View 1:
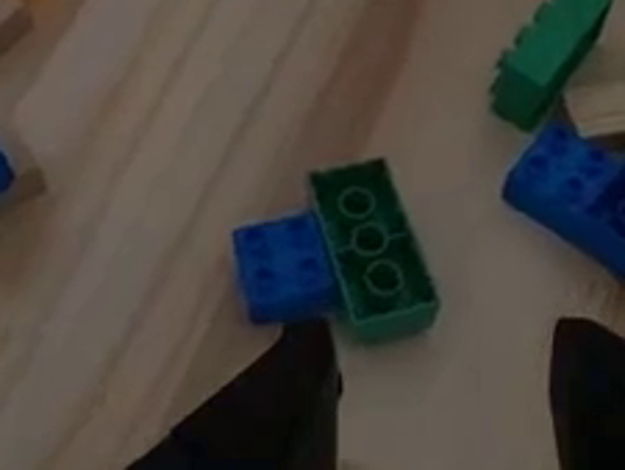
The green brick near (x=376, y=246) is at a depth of 32.9 centimeters.
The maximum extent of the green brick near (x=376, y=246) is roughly 6.8 centimeters.
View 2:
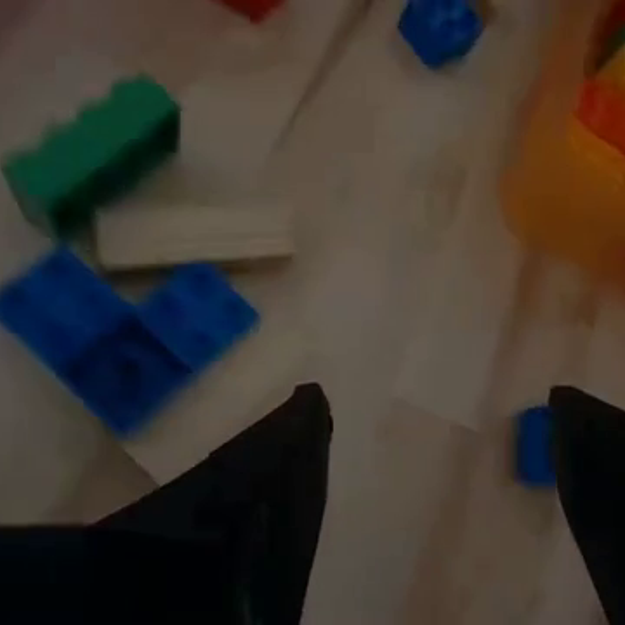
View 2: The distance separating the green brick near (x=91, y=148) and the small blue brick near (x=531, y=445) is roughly 20.9 centimeters.
